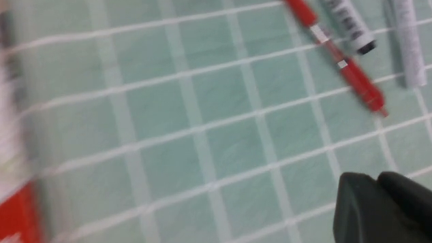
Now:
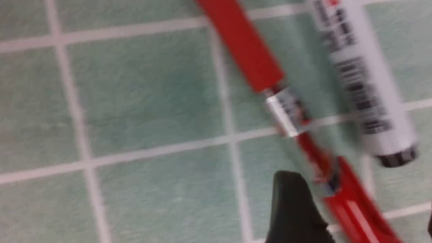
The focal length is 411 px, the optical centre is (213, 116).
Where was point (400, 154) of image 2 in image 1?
[369, 44]
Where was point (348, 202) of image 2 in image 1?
[352, 69]
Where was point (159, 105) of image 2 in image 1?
[266, 37]
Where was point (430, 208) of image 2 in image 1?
[389, 78]
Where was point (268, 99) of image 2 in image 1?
[311, 28]
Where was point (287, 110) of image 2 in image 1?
[319, 32]
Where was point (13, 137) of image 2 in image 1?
[213, 52]
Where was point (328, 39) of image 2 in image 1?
[331, 3]
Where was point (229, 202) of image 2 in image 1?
[302, 76]
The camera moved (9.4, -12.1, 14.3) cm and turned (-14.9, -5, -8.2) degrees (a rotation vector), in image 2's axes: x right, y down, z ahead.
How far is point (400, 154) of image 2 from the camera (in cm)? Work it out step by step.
Match in image 1: (369, 44)
Lens distortion: small
Without the rotation = (369, 44) rotated by (14.9, 5, 8.2) degrees = (444, -50)
Disparity in y = -50 − 154 = -204 px
Pixels from centre = -50 − 116 = -166 px
Depth = (focal length × move down − pixels from centre × move ahead) ÷ disparity = (411 × (-12.1) − (-166) × 14.3) ÷ (-204) = (-4973.1 − (-2373.8)) ÷ (-204) = -2599.3 ÷ (-204) = 12.7 cm
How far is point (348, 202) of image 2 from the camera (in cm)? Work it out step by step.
Match in image 1: (352, 69)
Lens distortion: small
Without the rotation = (352, 69) rotated by (14.9, 5, 8.2) degrees = (417, -23)
Disparity in y = -23 − 202 = -225 px
Pixels from centre = -23 − 116 = -139 px
Depth = (focal length × move down − pixels from centre × move ahead) ÷ disparity = (411 × (-12.1) − (-139) × 14.3) ÷ (-225) = (-4973.1 − (-1987.7)) ÷ (-225) = -2985.4 ÷ (-225) = 13.3 cm
